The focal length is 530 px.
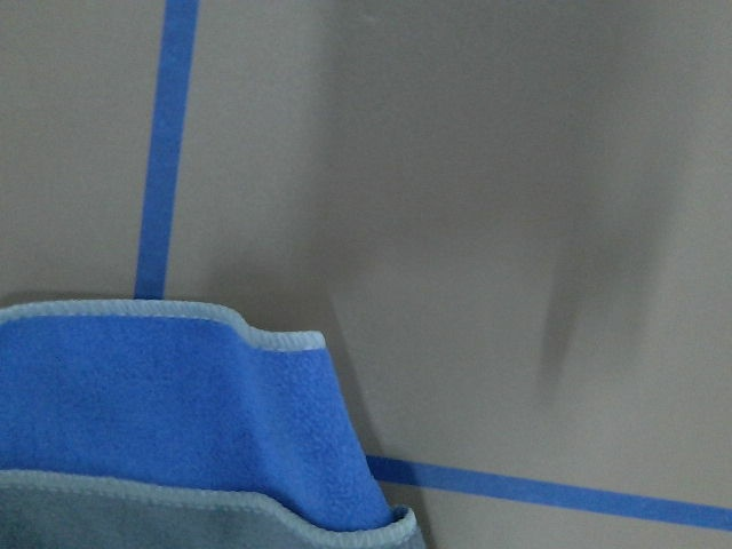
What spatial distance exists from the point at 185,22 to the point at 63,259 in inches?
3.51

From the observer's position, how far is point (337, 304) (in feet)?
0.621

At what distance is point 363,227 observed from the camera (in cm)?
18.3

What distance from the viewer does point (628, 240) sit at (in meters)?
0.188

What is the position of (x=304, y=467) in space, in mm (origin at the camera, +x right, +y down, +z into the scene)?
(-21, 66, 178)

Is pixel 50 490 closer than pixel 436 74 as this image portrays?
No

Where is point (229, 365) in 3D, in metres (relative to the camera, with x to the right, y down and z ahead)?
(-0.049, 0.033, 0.187)

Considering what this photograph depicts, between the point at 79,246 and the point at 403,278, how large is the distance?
11.2 centimetres

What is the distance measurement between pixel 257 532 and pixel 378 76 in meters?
0.166

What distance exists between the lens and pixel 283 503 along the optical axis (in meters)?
0.192

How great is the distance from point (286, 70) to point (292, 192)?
3.9 cm

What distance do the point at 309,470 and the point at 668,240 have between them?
149 mm

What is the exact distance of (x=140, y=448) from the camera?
0.193 meters

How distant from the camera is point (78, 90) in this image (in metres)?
0.169

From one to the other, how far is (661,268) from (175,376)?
0.586ft

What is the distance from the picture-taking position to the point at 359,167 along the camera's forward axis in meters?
0.179

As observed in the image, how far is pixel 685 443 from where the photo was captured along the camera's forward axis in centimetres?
20.7

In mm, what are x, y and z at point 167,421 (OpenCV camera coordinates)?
(-72, 54, 192)

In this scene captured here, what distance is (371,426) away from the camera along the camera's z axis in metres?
0.200

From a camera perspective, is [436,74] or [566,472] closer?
[436,74]

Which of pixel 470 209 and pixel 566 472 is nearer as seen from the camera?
pixel 470 209
